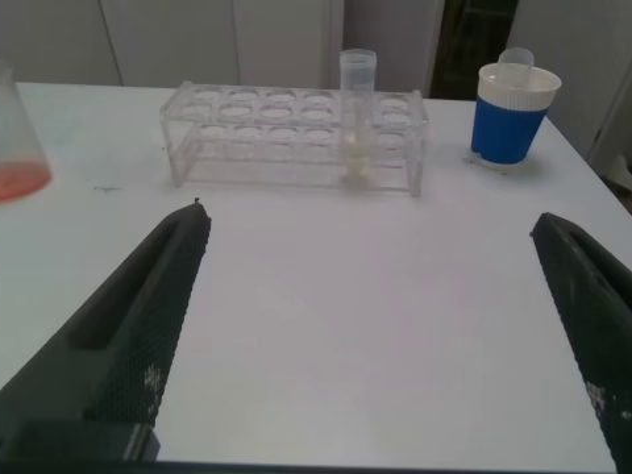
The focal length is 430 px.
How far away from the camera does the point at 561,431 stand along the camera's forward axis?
0.232 meters

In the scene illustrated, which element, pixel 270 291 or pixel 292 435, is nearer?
pixel 292 435

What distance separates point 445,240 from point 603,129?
1489mm

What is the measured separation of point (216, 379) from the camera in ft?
0.855

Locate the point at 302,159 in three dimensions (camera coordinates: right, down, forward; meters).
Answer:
(-0.012, -0.072, 0.402)

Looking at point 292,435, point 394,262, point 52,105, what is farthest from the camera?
point 52,105

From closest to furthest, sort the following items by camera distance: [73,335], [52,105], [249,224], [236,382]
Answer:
[73,335]
[236,382]
[249,224]
[52,105]

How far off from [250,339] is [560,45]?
1.571m

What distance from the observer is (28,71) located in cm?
130.6

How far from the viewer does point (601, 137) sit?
1.489m

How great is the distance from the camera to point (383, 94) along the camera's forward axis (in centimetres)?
42.1

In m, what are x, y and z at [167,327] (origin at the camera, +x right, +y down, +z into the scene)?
(-0.032, 0.020, 0.094)

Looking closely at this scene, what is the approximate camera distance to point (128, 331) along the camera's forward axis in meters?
0.079

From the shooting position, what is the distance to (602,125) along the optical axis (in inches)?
57.71

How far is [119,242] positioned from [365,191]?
0.223 metres

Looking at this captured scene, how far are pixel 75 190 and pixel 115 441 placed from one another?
417 millimetres

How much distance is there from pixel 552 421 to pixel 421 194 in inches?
9.20

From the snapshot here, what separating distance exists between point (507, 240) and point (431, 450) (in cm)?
20.3

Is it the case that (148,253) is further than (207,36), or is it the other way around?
(207,36)

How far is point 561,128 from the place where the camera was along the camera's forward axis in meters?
1.557

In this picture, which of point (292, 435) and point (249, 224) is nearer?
point (292, 435)

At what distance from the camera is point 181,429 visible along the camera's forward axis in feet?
0.779

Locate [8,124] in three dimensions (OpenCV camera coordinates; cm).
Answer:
(-26.3, -9.7, 37.6)
